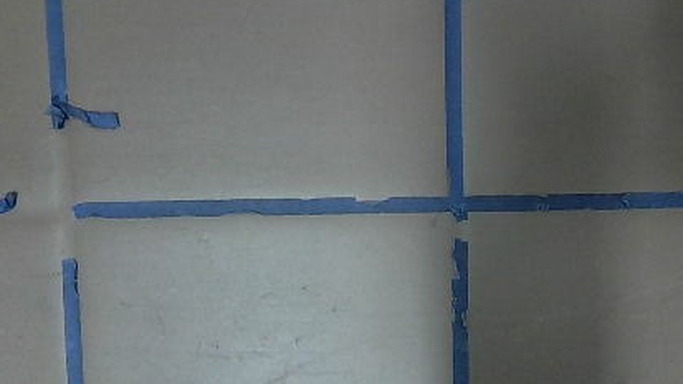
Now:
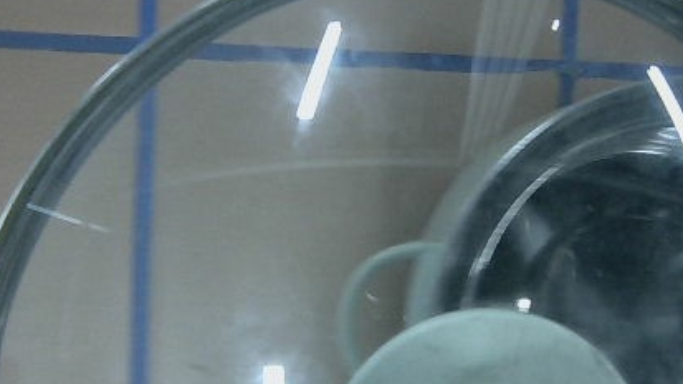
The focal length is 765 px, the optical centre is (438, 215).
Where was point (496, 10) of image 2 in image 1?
out of view
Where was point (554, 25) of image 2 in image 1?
out of view
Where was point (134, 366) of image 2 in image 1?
[451, 115]
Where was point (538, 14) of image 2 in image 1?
out of view
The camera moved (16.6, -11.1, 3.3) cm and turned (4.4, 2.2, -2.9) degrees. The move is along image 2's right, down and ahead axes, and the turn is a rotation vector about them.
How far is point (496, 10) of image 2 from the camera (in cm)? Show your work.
Same point in image 1: out of view, so can't triangulate
Estimated depth ≈ 44.4 cm
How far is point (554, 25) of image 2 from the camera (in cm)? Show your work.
Same point in image 1: out of view, so can't triangulate
Estimated depth ≈ 44.7 cm
